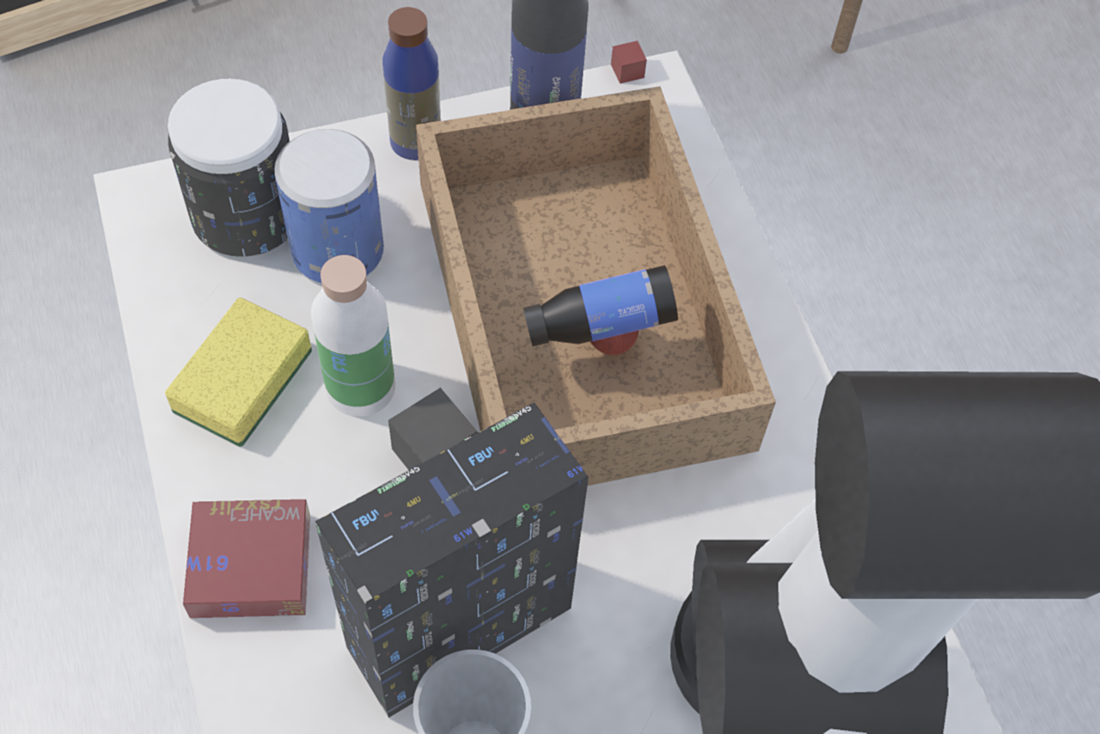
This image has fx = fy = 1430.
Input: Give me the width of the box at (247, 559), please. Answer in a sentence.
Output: A gripper closing on the box at (247, 559) needs an opening of about 3.3 inches.
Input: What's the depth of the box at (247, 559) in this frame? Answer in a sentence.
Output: The z-distance from the camera to the box at (247, 559) is 38.7 inches.
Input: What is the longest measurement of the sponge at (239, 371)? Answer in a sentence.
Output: Judging from the image, the sponge at (239, 371) is about 4.0 inches long.
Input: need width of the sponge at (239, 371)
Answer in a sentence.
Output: The estimated width of the sponge at (239, 371) is 2.7 inches.
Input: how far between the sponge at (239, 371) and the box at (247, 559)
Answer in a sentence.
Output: The straight-line distance between the sponge at (239, 371) and the box at (247, 559) is 5.9 inches.
